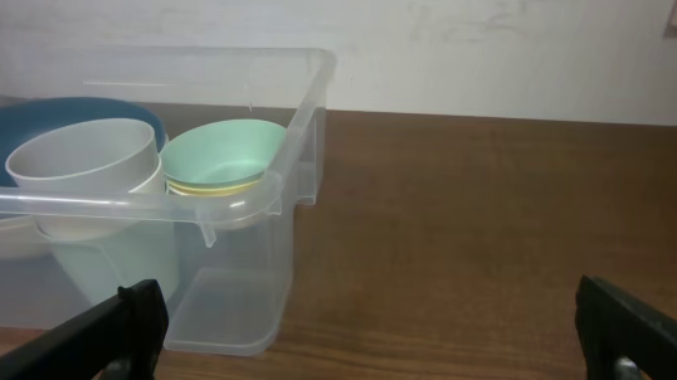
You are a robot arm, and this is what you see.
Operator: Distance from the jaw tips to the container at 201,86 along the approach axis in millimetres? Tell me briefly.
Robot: The approach depth from the fingertips to the container at 201,86 is about 362 mm.
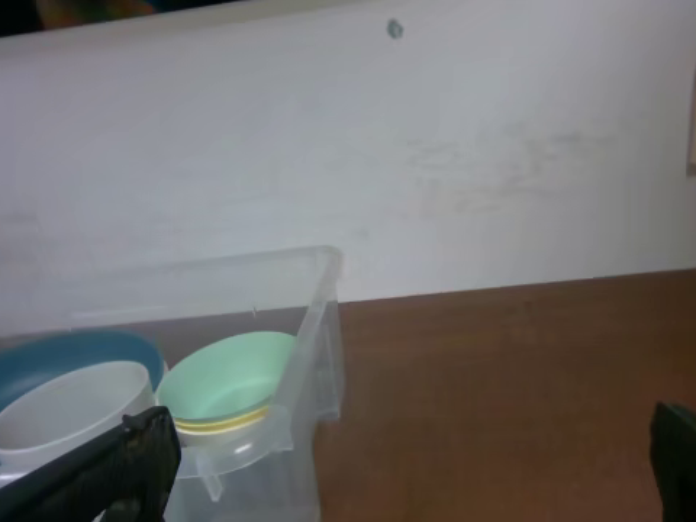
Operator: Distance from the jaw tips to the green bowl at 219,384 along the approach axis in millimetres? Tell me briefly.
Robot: The approach depth from the fingertips to the green bowl at 219,384 is about 272 mm.
